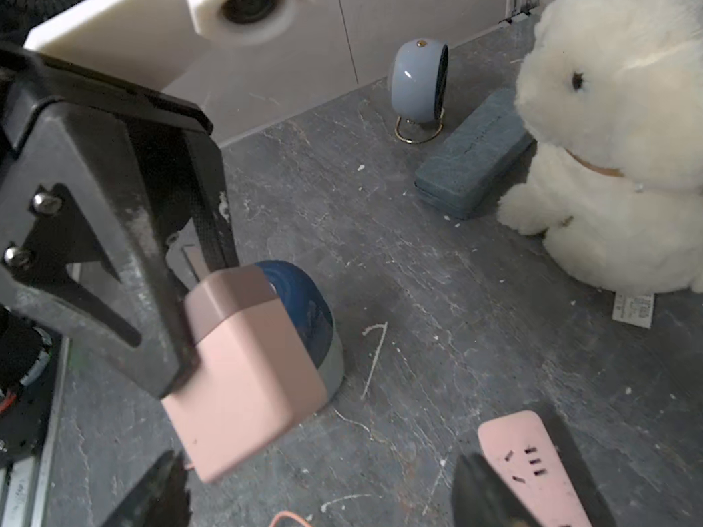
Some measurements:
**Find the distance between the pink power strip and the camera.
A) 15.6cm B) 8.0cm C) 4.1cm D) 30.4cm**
D

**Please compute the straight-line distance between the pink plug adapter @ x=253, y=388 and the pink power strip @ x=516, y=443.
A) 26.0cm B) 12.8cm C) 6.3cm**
A

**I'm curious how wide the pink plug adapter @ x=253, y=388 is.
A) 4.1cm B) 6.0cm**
A

